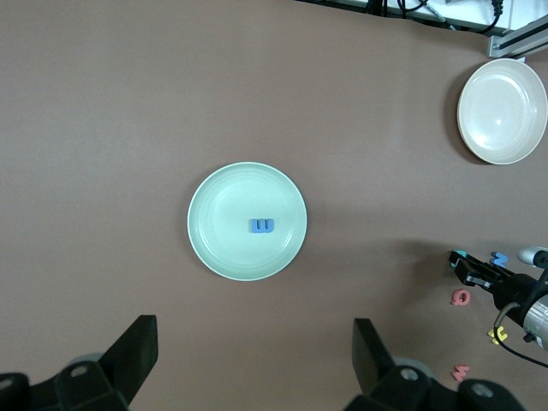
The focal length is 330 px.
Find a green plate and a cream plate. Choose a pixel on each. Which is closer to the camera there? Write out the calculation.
Green plate: pixel (247, 221), depth ~ 57.1 cm
Cream plate: pixel (502, 111), depth ~ 64.8 cm
Depths: 57.1 < 64.8
Closer to the camera: green plate
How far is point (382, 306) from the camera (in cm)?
64.0
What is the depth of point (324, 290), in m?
0.615
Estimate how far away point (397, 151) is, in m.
0.620
